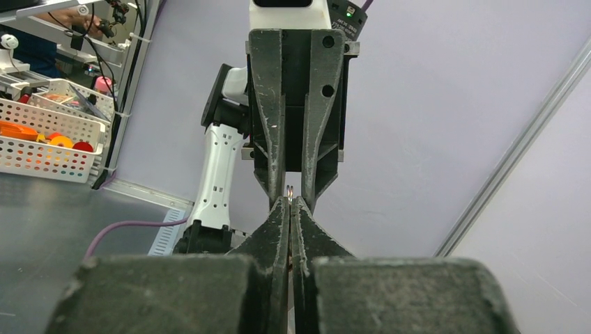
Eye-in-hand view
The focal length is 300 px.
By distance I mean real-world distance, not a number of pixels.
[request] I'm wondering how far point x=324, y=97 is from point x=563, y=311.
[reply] 83.0 cm.
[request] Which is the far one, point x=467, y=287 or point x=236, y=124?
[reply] Point x=236, y=124.
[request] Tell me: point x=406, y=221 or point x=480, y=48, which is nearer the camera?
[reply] Point x=480, y=48.
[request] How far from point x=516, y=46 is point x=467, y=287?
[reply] 96.8 cm.
